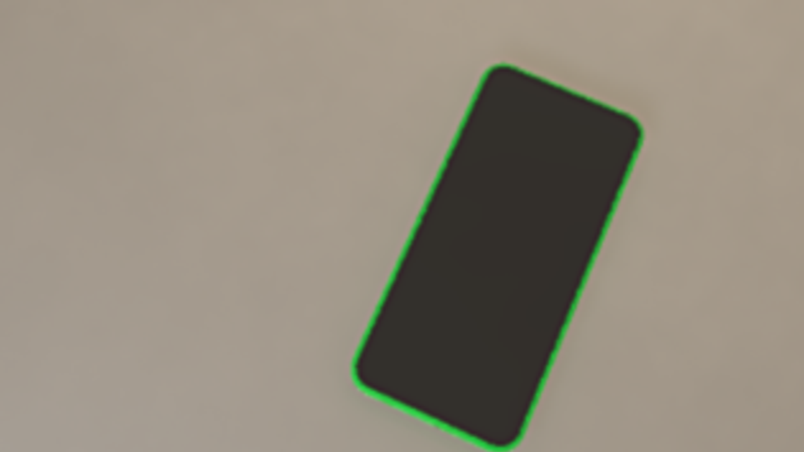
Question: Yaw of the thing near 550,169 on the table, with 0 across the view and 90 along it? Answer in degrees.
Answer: ~66°.

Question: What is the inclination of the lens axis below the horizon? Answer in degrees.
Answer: ~76°.

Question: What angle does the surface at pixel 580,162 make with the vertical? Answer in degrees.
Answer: ~90°.

